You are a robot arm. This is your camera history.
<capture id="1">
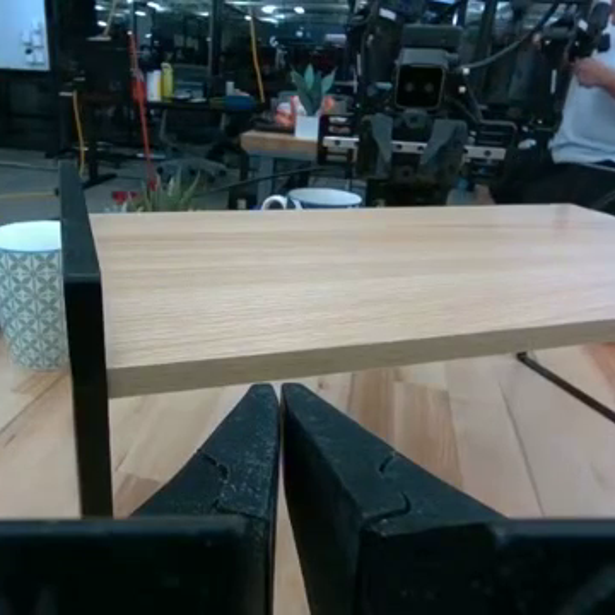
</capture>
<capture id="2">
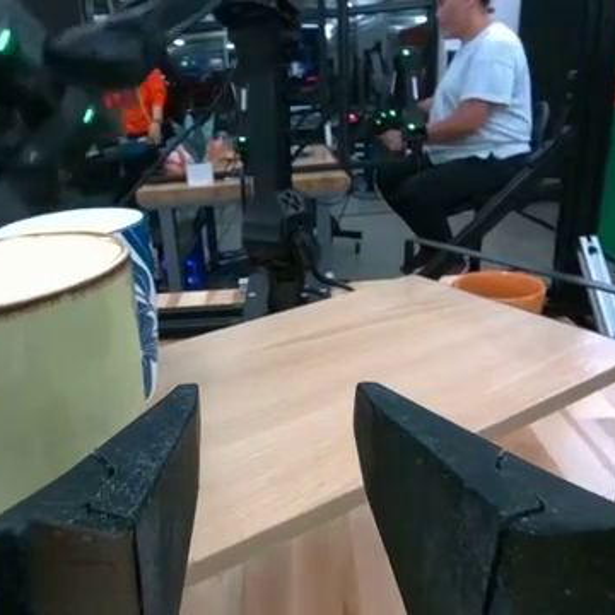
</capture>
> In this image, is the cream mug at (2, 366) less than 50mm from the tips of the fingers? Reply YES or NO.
NO
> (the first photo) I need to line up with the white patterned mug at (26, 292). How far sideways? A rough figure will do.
Compared with the fingertips, the white patterned mug at (26, 292) sits off to the side by 169mm left.
